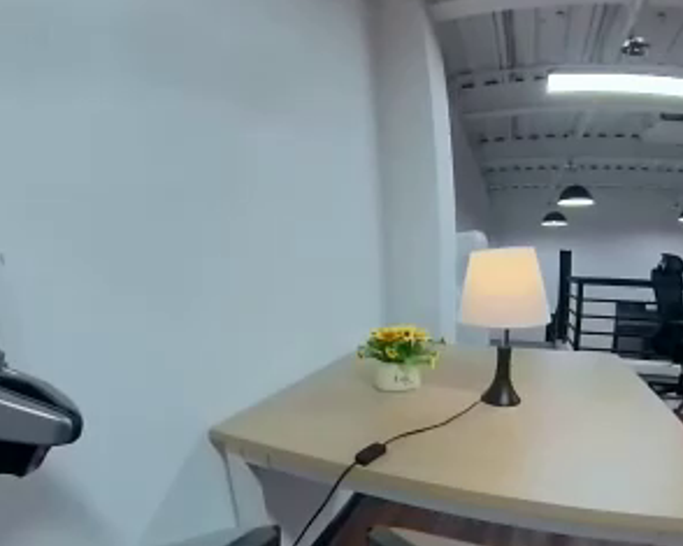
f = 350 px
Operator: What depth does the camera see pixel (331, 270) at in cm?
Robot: 124.5 cm
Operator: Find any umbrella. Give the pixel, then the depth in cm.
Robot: No umbrella in this image
